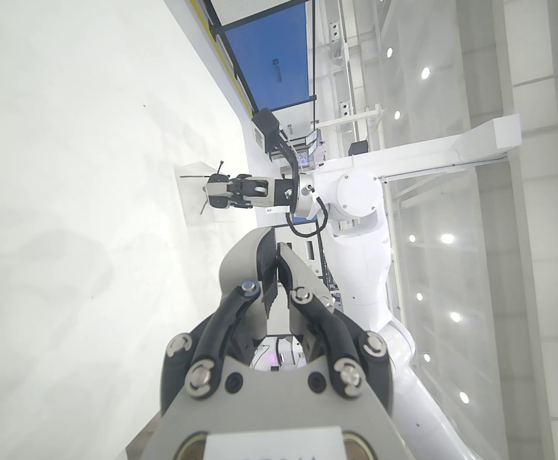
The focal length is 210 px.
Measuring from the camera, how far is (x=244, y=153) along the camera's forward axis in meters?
0.62

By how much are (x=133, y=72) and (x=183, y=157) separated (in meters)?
0.11

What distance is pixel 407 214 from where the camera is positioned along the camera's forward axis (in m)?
4.37

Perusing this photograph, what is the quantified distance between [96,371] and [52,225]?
0.12 m

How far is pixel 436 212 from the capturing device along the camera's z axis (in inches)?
144.25

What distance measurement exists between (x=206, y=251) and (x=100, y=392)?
224mm

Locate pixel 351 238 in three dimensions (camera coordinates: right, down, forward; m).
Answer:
(0.124, -0.008, 0.320)

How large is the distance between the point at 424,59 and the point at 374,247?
498.2 cm

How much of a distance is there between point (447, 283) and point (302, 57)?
13.751 ft

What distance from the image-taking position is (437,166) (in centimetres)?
296.7

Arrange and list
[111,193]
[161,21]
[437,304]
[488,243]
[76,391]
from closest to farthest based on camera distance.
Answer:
[76,391], [111,193], [161,21], [488,243], [437,304]

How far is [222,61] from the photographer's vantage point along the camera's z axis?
1.88 m

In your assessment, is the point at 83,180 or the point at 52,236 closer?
the point at 52,236

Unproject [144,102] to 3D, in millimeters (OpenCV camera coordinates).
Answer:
(-167, -178, 247)

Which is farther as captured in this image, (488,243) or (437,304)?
(437,304)

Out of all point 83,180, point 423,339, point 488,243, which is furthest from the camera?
point 423,339

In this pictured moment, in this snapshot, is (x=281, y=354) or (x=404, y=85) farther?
(x=404, y=85)

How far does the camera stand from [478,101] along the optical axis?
264.7 centimetres

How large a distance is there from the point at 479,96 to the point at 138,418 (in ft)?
14.53

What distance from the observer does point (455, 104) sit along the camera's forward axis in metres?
2.94

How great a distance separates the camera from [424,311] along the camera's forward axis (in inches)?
162.20

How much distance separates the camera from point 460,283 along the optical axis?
331.0 centimetres

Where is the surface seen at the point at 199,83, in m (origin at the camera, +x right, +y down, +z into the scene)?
(-0.149, -0.315, 0.386)
